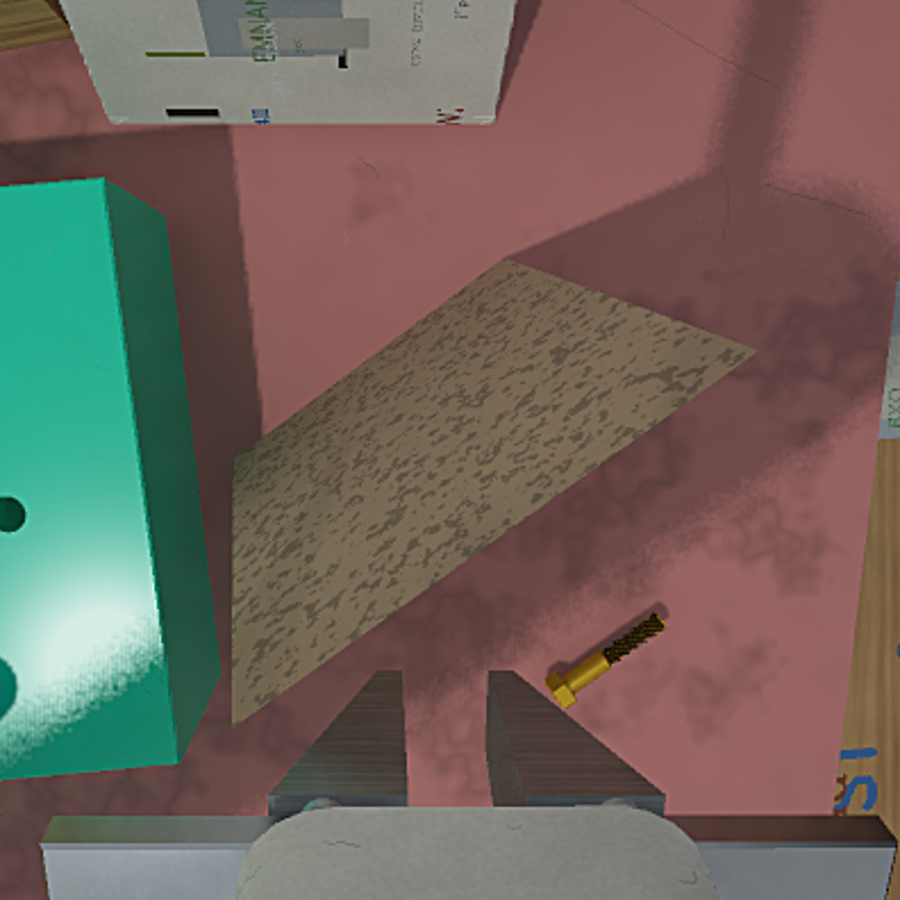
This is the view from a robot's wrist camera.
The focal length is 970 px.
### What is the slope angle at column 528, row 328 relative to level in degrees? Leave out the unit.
77

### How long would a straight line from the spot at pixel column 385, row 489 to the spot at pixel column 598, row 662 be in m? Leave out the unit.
0.116

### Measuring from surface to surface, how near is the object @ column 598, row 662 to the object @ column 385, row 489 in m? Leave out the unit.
0.070

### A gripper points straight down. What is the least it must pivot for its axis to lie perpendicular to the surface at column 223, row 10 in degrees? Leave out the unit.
66

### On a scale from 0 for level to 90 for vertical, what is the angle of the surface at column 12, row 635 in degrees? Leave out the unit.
0

